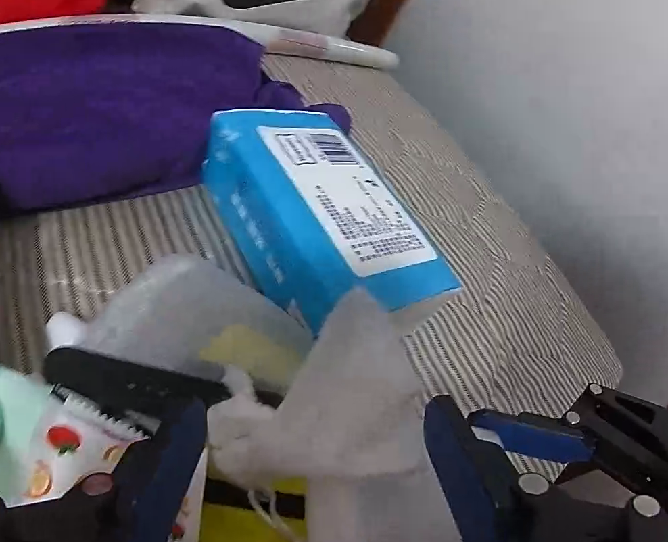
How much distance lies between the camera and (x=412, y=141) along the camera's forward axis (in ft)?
1.51

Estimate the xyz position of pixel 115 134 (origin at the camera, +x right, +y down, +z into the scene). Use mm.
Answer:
(-155, -100, 256)

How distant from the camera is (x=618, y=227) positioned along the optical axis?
498mm

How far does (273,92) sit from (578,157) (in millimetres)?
456

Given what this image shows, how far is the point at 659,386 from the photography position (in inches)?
18.83

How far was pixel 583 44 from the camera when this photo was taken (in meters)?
0.46

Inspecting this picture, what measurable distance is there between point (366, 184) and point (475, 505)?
193 mm

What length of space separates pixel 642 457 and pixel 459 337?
0.547 feet

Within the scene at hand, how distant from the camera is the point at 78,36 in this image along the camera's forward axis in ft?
0.93

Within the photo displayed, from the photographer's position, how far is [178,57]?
1.128 ft

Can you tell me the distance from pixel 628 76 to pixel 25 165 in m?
0.67

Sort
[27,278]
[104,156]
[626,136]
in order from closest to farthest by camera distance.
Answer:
[27,278], [104,156], [626,136]

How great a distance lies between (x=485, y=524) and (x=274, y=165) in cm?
19.4

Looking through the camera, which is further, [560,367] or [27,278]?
[560,367]

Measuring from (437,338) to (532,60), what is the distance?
0.51m

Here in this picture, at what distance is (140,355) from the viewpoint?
0.15m

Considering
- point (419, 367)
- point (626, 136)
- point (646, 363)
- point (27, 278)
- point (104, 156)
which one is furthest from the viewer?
point (646, 363)

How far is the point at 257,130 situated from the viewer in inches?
9.08

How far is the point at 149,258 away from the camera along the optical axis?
8.56 inches

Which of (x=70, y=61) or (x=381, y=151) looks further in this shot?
(x=381, y=151)

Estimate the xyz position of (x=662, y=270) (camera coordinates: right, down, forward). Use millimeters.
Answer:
(472, -9, 457)

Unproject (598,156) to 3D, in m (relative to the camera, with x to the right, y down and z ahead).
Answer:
(0.383, -0.171, 0.498)

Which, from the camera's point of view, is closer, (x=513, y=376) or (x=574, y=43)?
(x=513, y=376)
